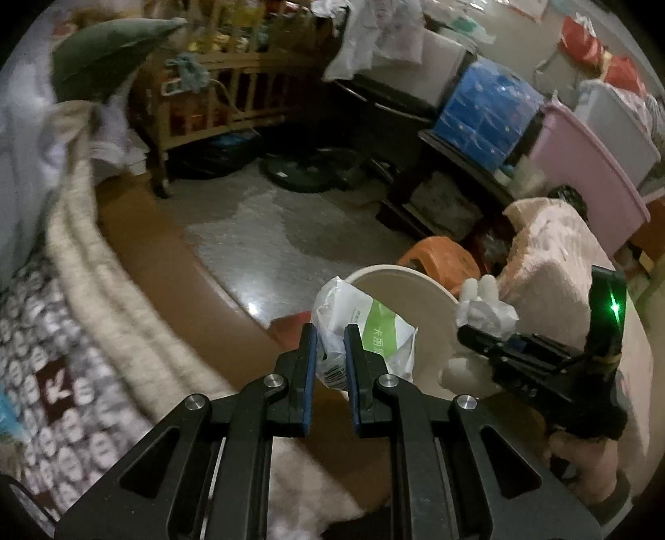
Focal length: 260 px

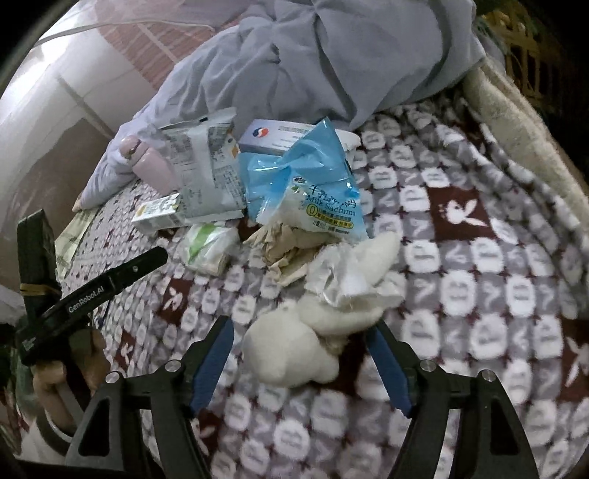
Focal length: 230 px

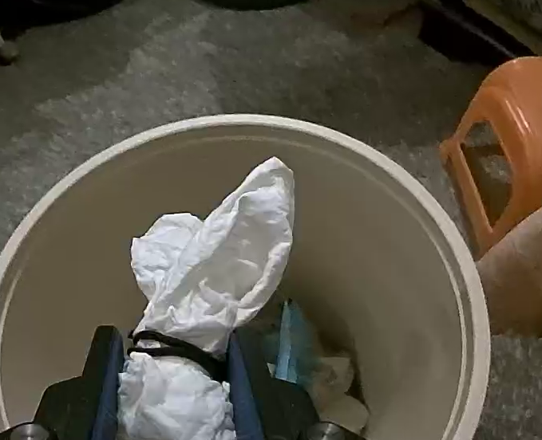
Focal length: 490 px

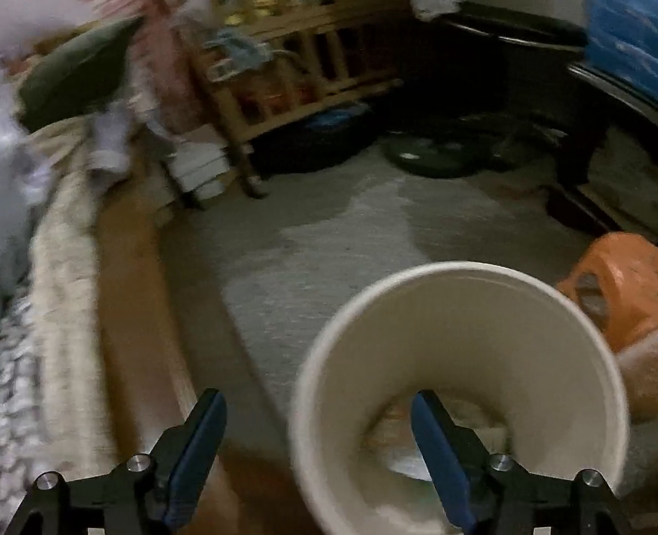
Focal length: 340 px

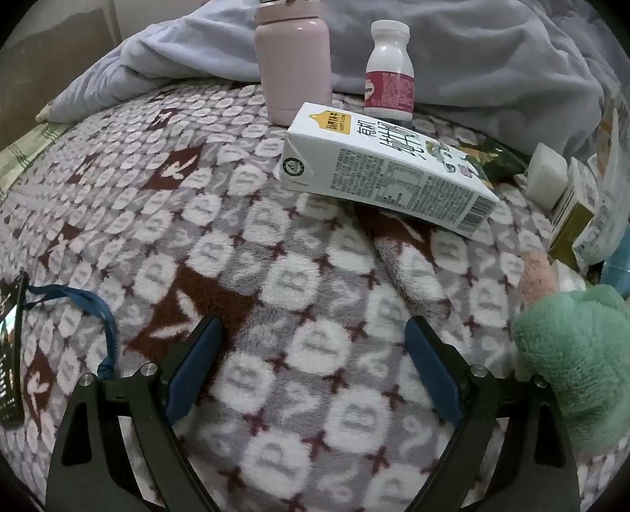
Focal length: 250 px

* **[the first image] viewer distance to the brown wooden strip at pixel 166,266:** 20.5 centimeters
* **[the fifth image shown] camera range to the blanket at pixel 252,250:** 12.7 centimeters
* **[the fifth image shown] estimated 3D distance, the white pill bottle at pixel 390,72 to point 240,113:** 16.7 centimeters
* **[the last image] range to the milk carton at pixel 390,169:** 10.9 centimeters
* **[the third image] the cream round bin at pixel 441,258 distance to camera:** 25.7 centimeters
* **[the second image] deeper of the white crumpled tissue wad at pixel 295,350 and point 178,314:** point 178,314
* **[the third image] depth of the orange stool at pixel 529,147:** 51.0 centimeters
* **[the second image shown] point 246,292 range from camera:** 20.2 centimeters
